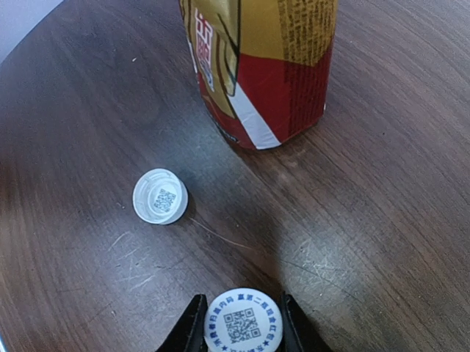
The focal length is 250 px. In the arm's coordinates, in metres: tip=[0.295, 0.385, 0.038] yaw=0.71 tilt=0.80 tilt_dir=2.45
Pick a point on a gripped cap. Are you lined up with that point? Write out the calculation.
Gripped cap: pixel (242, 326)
Where the gripper would land if lowered straight down: (242, 307)
Offset right in the image ~ 0.003 m
Offset up in the image ~ -0.004 m
Image right, in the arm's axes = (cos(yaw), sin(yaw)) = (cos(0.71), sin(0.71)) = (0.758, 0.652)
Image up, in the arm's axes = (-sin(yaw), cos(yaw)) = (-0.652, 0.758)
Move = offset right * image right + offset up * image up = 0.003 * (0.758, 0.652) + (-0.004) * (-0.652, 0.758) = (0.005, -0.001) m
Target = tip + move = (0.295, 0.385) + (0.005, -0.001) = (0.300, 0.384) m
Distance to move = sqrt(0.005**2 + (-0.001)**2) = 0.005 m
Lined up (within 0.02 m)? 0.005 < 0.02, so yes
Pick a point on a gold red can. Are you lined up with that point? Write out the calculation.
Gold red can: pixel (257, 22)
Where the gripper would land if lowered straight down: (242, 307)
Offset right in the image ~ 0.018 m
Offset up in the image ~ 0.076 m
Image right, in the arm's axes = (cos(yaw), sin(yaw)) = (cos(0.71), sin(0.71)) = (0.758, 0.652)
Image up, in the arm's axes = (-sin(yaw), cos(yaw)) = (-0.652, 0.758)
Move = offset right * image right + offset up * image up = 0.018 * (0.758, 0.652) + 0.076 * (-0.652, 0.758) = (-0.036, 0.069) m
Target = tip + move = (0.295, 0.385) + (-0.036, 0.069) = (0.259, 0.454) m
Distance to move = sqrt((-0.036)**2 + 0.069**2) = 0.078 m
Lined up (within 0.02 m)? 0.078 >= 0.02, so no
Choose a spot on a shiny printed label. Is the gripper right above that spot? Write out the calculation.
Shiny printed label: pixel (286, 88)
Where the gripper would land if lowered straight down: (242, 307)
Offset right in the image ~ 0.025 m
Offset up in the image ~ 0.079 m
Image right, in the arm's axes = (cos(yaw), sin(yaw)) = (cos(0.71), sin(0.71)) = (0.758, 0.652)
Image up, in the arm's axes = (-sin(yaw), cos(yaw)) = (-0.652, 0.758)
Move = offset right * image right + offset up * image up = 0.025 * (0.758, 0.652) + 0.079 * (-0.652, 0.758) = (-0.033, 0.076) m
Target = tip + move = (0.295, 0.385) + (-0.033, 0.076) = (0.262, 0.461) m
Distance to move = sqrt((-0.033)**2 + 0.076**2) = 0.083 m
Lined up (within 0.02 m)? 0.083 >= 0.02, so no
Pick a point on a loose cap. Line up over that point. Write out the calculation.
Loose cap: pixel (160, 196)
Where the gripper would land if lowered straight down: (242, 307)
Offset right in the image ~ -0.048 m
Offset up in the image ~ 0.056 m
Image right, in the arm's axes = (cos(yaw), sin(yaw)) = (cos(0.71), sin(0.71)) = (0.758, 0.652)
Image up, in the arm's axes = (-sin(yaw), cos(yaw)) = (-0.652, 0.758)
Move = offset right * image right + offset up * image up = -0.048 * (0.758, 0.652) + 0.056 * (-0.652, 0.758) = (-0.073, 0.011) m
Target = tip + move = (0.295, 0.385) + (-0.073, 0.011) = (0.222, 0.396) m
Distance to move = sqrt((-0.073)**2 + 0.011**2) = 0.074 m
Lined up already (within 0.02 m)? 0.074 >= 0.02, so no
